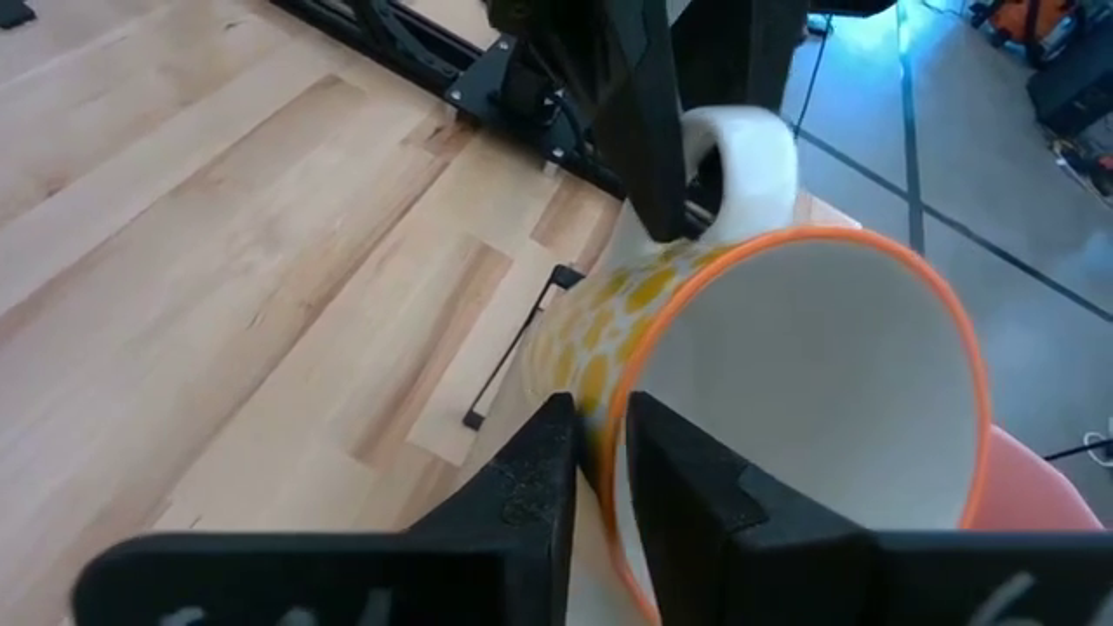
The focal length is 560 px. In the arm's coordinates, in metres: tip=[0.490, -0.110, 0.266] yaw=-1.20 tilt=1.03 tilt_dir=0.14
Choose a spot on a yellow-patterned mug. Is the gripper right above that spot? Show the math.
Yellow-patterned mug: pixel (786, 329)
Spot straight below the gripper: (606, 412)
Error right in the picture: about 0.045 m
Error up in the picture: about 0.027 m
Picture right, in the arm's axes = (cos(yaw), sin(yaw)) = (cos(-1.20), sin(-1.20)) = (0.362, -0.932)
Picture up, in the arm's axes = (-sin(yaw), cos(yaw)) = (0.932, 0.362)
Move = error right * picture right + error up * picture up = 0.045 * (0.362, -0.932) + 0.027 * (0.932, 0.362) = (0.041, -0.032) m
New position = tip + move = (0.490, -0.110) + (0.041, -0.032) = (0.531, -0.142) m
Distance to move = sqrt(0.041^2 + (-0.032)^2) = 0.052 m
Lined up (within 0.02 m)? 0.052 >= 0.02, so no
